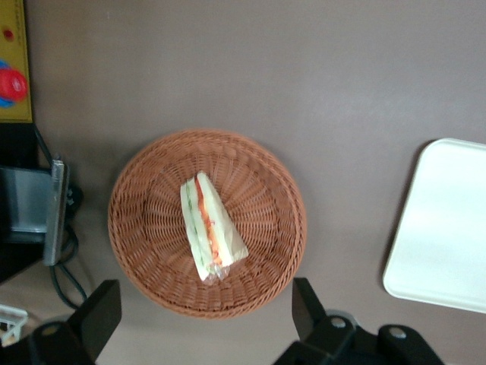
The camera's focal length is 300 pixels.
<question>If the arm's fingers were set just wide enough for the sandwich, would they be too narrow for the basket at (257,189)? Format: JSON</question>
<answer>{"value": "yes"}</answer>
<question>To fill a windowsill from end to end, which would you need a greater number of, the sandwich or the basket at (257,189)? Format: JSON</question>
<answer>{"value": "the sandwich"}</answer>
